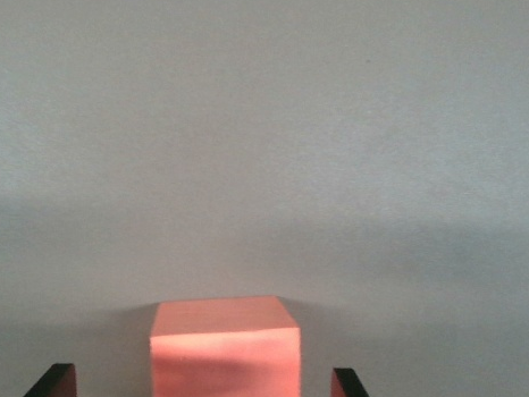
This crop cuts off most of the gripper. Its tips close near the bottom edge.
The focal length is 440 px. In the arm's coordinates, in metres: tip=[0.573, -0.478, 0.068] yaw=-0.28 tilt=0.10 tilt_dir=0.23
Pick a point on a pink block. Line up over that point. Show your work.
Pink block: at (226, 354)
Going straight down, the gripper lands at: (203, 377)
Offset right in the image ≈ 0.010 m
Offset up in the image ≈ 0.008 m
Image right, in the arm's axes = (cos(yaw), sin(yaw)) = (cos(-0.28), sin(-0.28)) = (0.961, -0.276)
Image up, in the arm's axes = (-sin(yaw), cos(yaw)) = (0.276, 0.961)
Move = offset right × image right + offset up × image up = 0.010 × (0.961, -0.276) + 0.008 × (0.276, 0.961) = (0.012, 0.005) m
Goal = tip + move = (0.573, -0.478) + (0.012, 0.005) = (0.585, -0.473) m
Distance to move = √(0.012² + 0.005²) = 0.013 m
Lined up already (within 0.02 m)? 0.013 < 0.02, so yes
